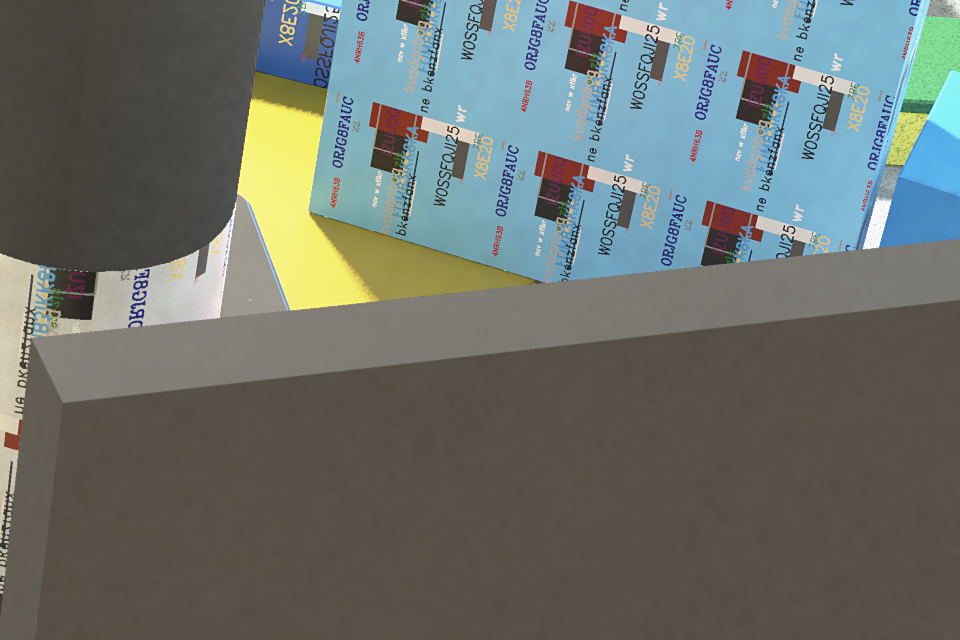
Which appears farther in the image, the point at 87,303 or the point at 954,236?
the point at 954,236

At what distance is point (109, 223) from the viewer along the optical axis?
0.951m

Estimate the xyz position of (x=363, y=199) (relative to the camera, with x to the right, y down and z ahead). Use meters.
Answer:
(-0.041, -0.043, 1.269)

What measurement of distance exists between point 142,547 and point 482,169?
1.907 ft

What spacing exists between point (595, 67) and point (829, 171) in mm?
86

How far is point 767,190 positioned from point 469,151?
10.6cm

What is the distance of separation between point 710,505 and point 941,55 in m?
0.678

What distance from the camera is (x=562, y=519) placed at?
719 millimetres

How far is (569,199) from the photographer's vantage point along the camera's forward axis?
49.01 inches

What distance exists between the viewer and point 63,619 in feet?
2.237

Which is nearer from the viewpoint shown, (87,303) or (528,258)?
(87,303)

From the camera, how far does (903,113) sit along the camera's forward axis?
1356 mm

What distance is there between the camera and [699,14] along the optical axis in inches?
46.94

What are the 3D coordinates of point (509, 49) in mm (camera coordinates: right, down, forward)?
(10, -92, 1220)

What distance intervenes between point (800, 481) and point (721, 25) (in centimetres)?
47.2

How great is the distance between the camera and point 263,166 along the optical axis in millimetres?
1299

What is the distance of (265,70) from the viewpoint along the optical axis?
4.424 ft

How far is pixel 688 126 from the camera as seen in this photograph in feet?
3.990

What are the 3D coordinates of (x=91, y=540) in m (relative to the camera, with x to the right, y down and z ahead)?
(-0.073, 0.041, 0.673)

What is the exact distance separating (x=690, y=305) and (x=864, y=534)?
79 mm
